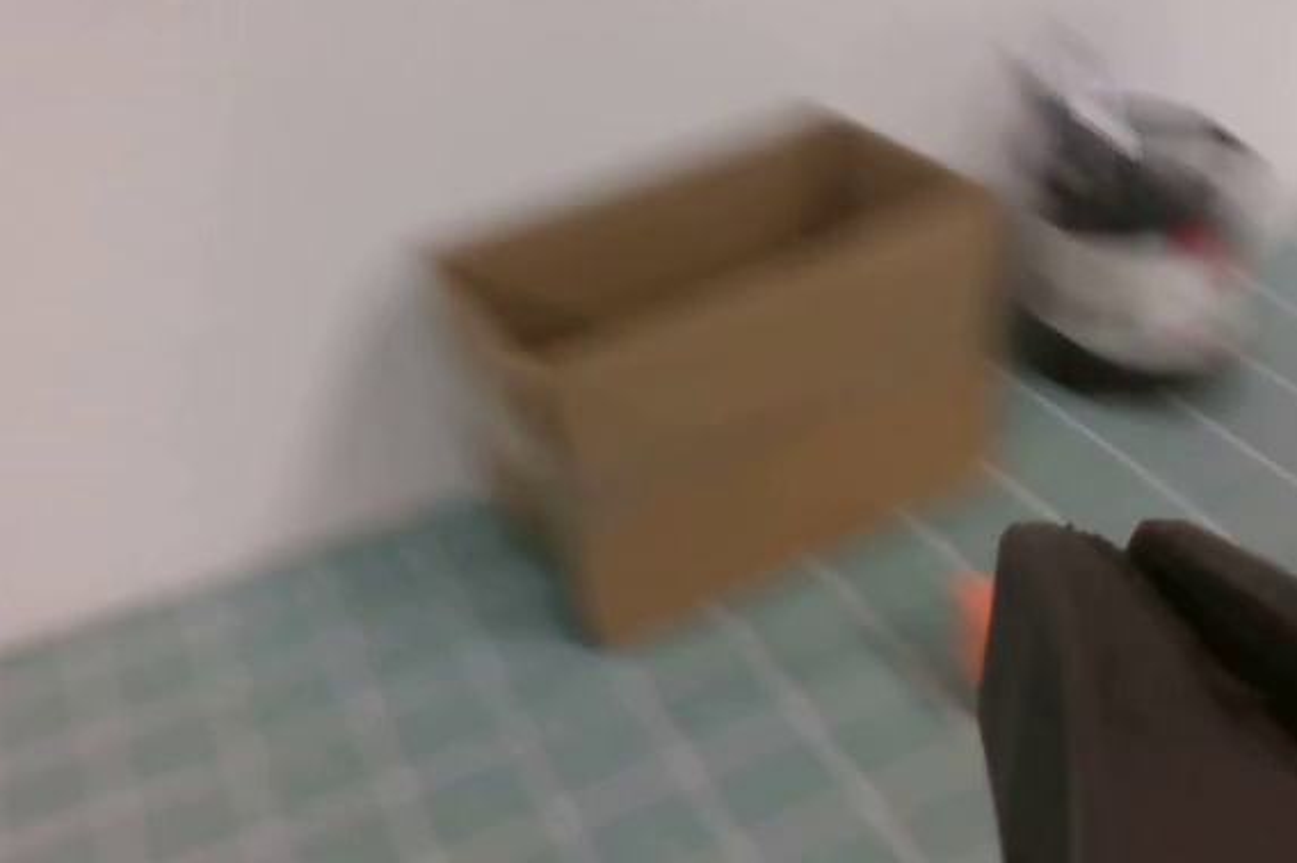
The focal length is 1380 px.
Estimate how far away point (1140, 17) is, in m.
0.639
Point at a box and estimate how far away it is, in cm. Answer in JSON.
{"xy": [731, 355], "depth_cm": 50.0}
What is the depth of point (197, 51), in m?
0.511
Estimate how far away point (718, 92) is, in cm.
59.0
